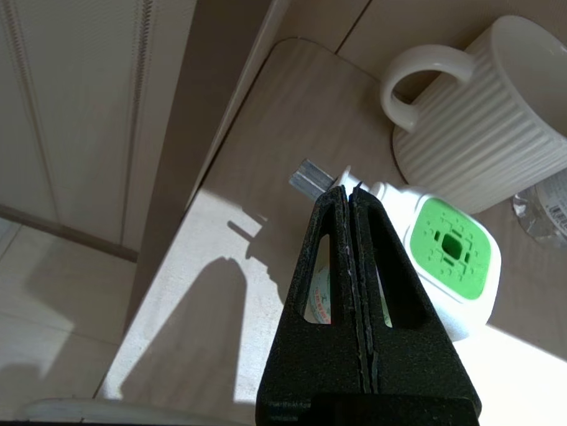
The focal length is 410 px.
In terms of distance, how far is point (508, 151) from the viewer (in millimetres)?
212

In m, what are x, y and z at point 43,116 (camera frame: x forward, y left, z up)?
(0.548, 0.313, 0.126)

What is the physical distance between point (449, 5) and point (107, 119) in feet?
1.397

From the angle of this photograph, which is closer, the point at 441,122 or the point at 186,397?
the point at 186,397

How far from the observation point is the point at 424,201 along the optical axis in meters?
0.157

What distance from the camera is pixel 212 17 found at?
0.359 ft

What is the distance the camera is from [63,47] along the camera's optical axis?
1.411 feet

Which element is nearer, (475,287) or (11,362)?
(475,287)

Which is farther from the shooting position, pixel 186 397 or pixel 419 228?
pixel 186 397

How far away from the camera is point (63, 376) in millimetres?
866

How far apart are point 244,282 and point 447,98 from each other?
0.511ft

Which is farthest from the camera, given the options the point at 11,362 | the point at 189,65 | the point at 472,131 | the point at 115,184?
the point at 11,362

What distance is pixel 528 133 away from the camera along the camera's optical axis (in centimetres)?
19.9

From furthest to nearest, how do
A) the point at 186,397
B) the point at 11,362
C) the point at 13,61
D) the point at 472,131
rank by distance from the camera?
1. the point at 11,362
2. the point at 13,61
3. the point at 472,131
4. the point at 186,397

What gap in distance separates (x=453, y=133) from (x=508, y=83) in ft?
0.137

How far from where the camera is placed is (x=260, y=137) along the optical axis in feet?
0.804

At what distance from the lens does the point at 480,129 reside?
0.705 feet

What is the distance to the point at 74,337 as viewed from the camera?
904mm

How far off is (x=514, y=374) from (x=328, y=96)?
0.218 m

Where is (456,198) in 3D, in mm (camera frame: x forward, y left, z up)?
(255, -113, 9)

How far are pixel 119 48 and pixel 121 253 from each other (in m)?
0.660

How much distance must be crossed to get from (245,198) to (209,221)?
2.5cm

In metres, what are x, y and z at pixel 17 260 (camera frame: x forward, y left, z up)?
(0.931, 0.587, -0.104)
